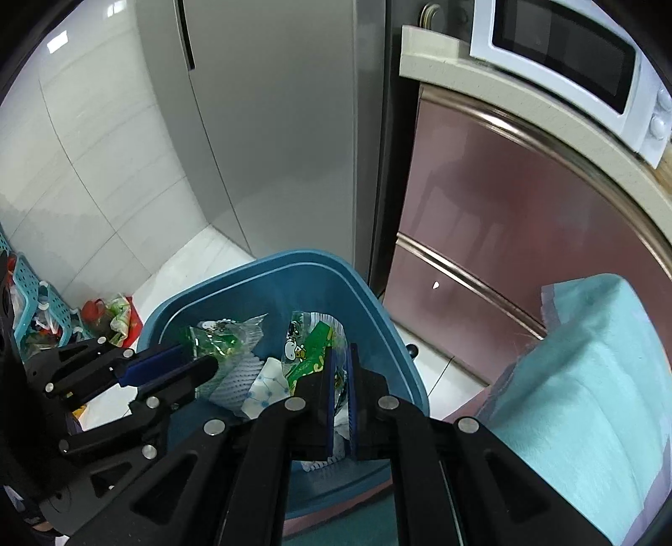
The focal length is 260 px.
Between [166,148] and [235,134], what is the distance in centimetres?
59.4

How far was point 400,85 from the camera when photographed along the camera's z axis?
298 millimetres

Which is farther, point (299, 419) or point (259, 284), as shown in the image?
point (259, 284)

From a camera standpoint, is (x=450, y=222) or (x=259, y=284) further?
(x=450, y=222)

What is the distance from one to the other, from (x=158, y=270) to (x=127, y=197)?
45.5cm

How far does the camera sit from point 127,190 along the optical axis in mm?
756

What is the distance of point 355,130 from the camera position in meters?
0.346

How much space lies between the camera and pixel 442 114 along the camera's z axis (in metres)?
0.281

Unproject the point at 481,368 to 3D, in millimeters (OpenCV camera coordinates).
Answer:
(426, 229, 655)

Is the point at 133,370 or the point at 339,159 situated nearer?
the point at 133,370

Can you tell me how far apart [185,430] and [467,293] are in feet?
1.767

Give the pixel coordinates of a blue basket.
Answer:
(25, 294)

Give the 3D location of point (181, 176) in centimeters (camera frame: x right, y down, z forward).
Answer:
(-71.6, -52.6, 94.2)

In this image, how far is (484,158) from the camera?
28.7cm

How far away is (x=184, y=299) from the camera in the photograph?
8.35 inches

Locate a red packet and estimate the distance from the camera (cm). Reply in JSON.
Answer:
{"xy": [135, 326], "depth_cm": 90.7}

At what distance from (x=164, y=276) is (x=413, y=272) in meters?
1.174

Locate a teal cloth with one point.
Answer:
(588,378)

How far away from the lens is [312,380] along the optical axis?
9.6 centimetres

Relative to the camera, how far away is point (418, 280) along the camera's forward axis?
58.7cm
